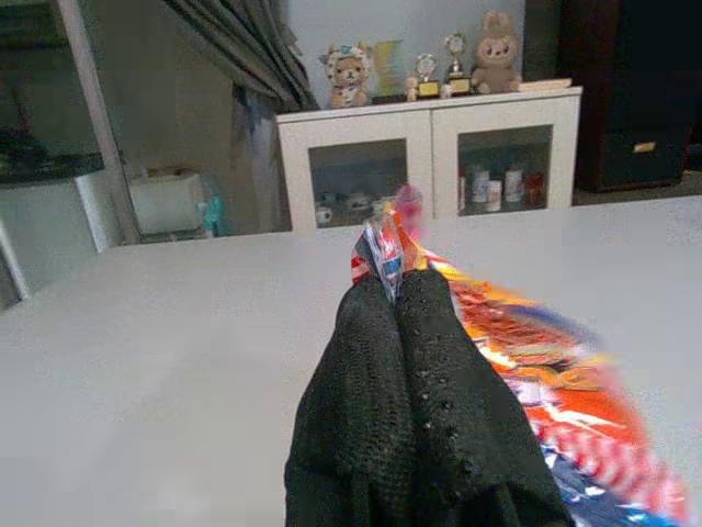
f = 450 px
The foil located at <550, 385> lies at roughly 10.6 centimetres from the camera.
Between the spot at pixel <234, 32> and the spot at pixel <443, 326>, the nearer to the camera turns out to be the spot at pixel <443, 326>.
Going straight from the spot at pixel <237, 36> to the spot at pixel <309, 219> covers 52.3 centimetres.
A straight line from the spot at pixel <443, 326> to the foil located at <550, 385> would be 5.0 centimetres long.
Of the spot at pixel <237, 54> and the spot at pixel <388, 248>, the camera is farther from the spot at pixel <237, 54>.
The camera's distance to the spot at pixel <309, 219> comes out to 103.6 centimetres.
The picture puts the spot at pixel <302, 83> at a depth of 118.4 centimetres.
